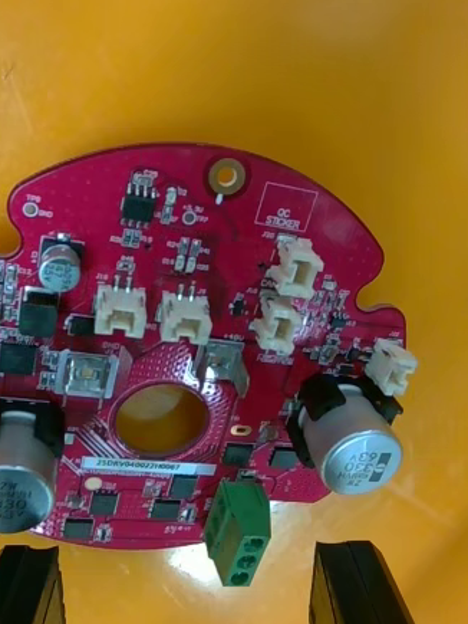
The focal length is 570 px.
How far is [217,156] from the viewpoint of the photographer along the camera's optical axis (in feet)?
0.29

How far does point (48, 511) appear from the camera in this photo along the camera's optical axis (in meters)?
0.10

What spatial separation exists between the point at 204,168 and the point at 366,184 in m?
0.04

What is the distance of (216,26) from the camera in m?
0.10

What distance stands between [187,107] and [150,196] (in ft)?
0.07

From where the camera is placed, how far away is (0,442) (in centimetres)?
9.4

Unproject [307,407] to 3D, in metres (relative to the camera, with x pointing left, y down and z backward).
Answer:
(-0.014, 0.018, -0.111)

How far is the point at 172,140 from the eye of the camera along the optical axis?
0.331 ft

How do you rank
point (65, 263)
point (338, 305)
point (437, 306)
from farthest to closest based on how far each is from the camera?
1. point (437, 306)
2. point (338, 305)
3. point (65, 263)

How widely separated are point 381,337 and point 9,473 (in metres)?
0.07

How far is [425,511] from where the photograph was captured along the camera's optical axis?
0.15m

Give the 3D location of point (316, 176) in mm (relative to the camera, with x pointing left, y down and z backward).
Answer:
(-16, -26, -110)

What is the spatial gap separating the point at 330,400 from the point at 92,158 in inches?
2.40

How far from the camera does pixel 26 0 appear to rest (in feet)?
0.29

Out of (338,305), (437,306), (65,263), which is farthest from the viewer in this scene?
(437,306)

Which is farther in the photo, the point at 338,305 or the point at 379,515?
the point at 379,515

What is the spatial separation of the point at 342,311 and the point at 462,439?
60mm

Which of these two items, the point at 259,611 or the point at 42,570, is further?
the point at 259,611

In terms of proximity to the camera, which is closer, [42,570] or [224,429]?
[42,570]

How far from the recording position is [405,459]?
0.14m

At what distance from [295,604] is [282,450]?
0.180ft

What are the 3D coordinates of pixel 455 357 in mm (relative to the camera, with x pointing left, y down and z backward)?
(-51, 10, -135)

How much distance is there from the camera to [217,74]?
0.10m
